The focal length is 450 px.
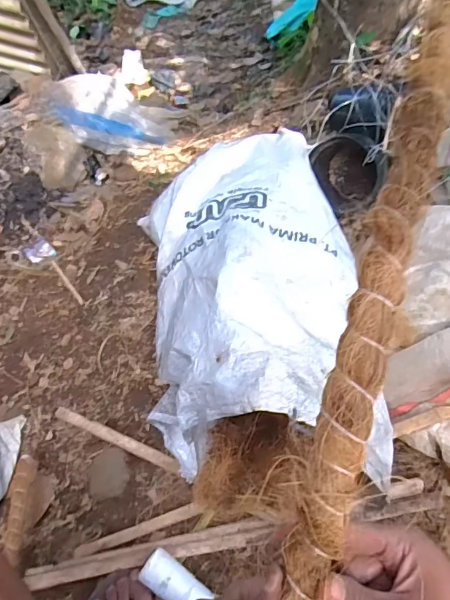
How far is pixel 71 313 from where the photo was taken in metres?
1.116

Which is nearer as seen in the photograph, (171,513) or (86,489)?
(171,513)

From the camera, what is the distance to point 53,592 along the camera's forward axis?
0.701m

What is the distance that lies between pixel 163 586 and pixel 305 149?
88.7 centimetres

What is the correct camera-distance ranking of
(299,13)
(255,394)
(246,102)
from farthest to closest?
(299,13) → (246,102) → (255,394)

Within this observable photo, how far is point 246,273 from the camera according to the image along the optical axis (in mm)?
650

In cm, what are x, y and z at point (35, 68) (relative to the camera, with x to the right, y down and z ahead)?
(-65.0, -79.4, 155.5)

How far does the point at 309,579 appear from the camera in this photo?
0.265m

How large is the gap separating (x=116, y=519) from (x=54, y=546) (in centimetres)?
11.8

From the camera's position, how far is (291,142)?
1.033 m

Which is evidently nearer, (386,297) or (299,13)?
(386,297)

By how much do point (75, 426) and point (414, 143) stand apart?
0.846 meters

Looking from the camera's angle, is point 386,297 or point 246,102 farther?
point 246,102

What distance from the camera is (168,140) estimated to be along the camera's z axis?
1656mm

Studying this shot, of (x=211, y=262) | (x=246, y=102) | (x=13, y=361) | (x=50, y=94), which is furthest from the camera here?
(x=246, y=102)

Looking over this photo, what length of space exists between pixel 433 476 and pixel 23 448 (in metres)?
0.768

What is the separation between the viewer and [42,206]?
1299mm

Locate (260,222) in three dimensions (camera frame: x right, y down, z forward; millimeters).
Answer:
(59, -130, 762)

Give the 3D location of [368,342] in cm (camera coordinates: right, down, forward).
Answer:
(8.8, 2.6, 27.7)

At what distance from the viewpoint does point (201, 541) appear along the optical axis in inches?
28.52

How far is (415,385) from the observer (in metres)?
0.729

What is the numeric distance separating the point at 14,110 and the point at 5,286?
65.0 centimetres

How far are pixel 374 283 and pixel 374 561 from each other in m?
0.184
